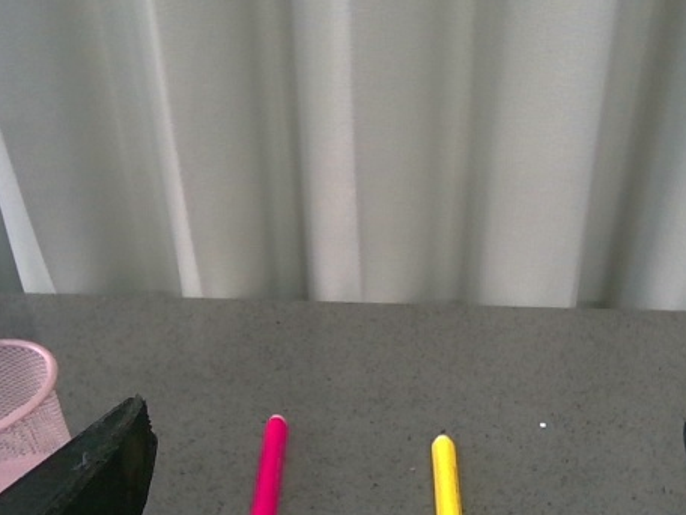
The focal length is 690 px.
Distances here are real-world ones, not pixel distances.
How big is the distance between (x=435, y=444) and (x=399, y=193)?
0.238 meters

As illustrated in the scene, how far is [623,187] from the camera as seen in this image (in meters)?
0.628

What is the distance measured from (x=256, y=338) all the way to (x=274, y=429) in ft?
0.470

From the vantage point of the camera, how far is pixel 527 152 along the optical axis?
58.2cm

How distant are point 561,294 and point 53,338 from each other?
18.41 inches

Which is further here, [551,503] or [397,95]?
[397,95]

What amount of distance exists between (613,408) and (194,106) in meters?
0.406

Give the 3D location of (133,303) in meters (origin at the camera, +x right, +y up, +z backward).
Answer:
(-0.203, -0.045, -0.669)

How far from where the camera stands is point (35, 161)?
605mm

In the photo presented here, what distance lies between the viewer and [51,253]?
0.654 meters

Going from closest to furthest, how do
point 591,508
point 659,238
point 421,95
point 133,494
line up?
1. point 133,494
2. point 591,508
3. point 421,95
4. point 659,238

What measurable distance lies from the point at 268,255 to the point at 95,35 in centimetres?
24.8

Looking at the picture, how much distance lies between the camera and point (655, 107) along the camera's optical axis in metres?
0.589

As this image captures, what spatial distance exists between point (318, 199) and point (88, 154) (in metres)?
0.218

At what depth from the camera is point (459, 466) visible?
458 mm

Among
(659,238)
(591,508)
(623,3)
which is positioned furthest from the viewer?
(659,238)

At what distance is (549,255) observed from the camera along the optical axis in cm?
62.2

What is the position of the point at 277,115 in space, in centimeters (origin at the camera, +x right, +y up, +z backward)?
(-5.7, 12.5, -61.2)

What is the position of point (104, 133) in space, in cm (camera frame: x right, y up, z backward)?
(-22.0, 11.4, -63.8)

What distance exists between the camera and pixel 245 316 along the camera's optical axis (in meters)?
0.642

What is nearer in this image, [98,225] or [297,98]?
[297,98]

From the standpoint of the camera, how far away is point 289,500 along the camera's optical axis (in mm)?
435

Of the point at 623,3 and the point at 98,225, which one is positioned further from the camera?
the point at 98,225
